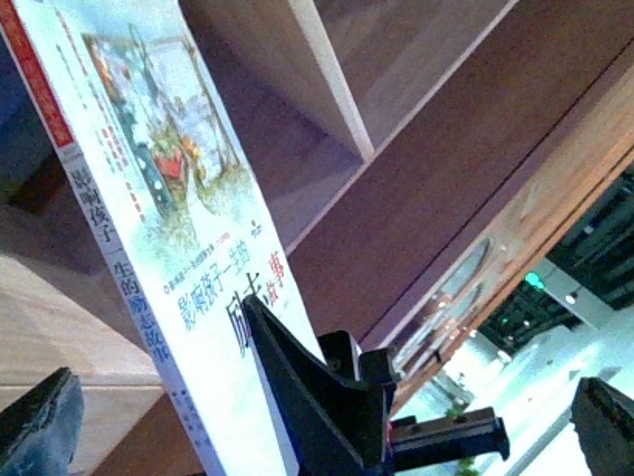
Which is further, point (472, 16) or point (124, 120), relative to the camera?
point (472, 16)

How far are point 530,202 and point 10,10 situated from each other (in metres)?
0.94

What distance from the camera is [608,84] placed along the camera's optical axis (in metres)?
0.87

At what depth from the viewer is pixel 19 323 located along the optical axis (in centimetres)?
51.8

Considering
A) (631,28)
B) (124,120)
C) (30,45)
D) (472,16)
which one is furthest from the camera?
(631,28)

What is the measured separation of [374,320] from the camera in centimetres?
84.0

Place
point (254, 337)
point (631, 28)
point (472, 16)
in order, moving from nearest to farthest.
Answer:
point (254, 337)
point (472, 16)
point (631, 28)

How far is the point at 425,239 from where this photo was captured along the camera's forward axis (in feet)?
2.80

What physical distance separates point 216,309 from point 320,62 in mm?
334

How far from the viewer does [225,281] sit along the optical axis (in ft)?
0.71

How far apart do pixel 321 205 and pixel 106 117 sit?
0.57 metres

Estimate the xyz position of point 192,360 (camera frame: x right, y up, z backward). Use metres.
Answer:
(-0.035, -0.035, -0.173)

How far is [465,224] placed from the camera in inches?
33.54

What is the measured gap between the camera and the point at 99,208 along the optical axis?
15.1 cm

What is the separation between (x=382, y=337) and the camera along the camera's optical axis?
0.83 m

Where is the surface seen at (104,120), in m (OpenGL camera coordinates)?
(-0.057, 0.032, -0.165)

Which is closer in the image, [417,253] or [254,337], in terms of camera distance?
[254,337]

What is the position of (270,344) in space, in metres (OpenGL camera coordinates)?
(-0.017, -0.039, -0.222)

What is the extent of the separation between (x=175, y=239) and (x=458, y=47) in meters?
0.62

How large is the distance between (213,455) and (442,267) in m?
0.70

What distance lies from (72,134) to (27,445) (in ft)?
0.29

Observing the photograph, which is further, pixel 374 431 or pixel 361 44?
pixel 361 44

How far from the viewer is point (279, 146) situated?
75.7 centimetres
